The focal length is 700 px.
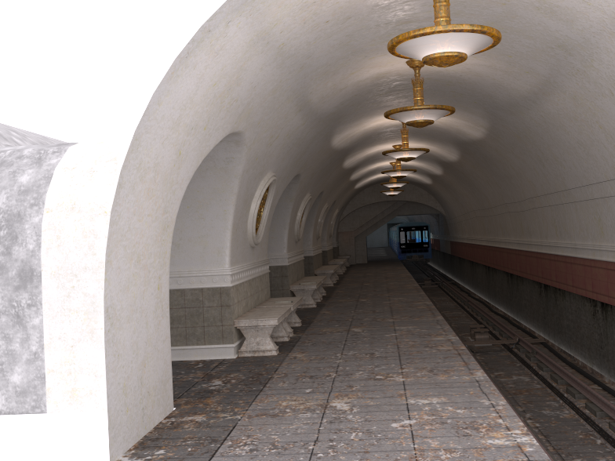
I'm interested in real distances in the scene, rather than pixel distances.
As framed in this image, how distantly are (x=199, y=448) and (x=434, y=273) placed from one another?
3291cm

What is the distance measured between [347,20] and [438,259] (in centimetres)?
3695

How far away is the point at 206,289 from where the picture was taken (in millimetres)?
9564

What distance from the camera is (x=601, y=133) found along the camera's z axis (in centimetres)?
916

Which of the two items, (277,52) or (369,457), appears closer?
(369,457)

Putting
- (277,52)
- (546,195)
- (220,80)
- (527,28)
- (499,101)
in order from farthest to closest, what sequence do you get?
(546,195) → (499,101) → (527,28) → (277,52) → (220,80)

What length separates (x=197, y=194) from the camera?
30.7 feet

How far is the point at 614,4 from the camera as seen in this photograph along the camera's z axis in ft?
20.2

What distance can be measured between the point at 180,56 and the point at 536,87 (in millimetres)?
6072

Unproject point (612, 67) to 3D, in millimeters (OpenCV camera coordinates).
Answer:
(3319, -1773, 7412)

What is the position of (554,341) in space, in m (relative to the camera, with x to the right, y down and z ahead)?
(5.29, 2.37, 14.70)

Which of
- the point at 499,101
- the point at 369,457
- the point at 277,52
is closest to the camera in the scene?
the point at 369,457

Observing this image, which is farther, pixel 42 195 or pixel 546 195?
pixel 546 195

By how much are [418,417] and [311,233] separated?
1558 cm

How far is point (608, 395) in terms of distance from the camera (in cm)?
1031

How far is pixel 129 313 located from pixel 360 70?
17.6 ft

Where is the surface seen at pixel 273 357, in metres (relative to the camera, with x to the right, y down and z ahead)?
(-0.46, 1.70, 9.43)

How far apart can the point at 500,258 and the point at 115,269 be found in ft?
53.8

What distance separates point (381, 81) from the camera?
425 inches

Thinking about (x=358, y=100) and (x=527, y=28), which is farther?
(x=358, y=100)

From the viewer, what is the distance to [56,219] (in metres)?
7.05

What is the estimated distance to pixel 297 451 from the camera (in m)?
5.26

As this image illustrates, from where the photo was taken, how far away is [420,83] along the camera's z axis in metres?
9.72
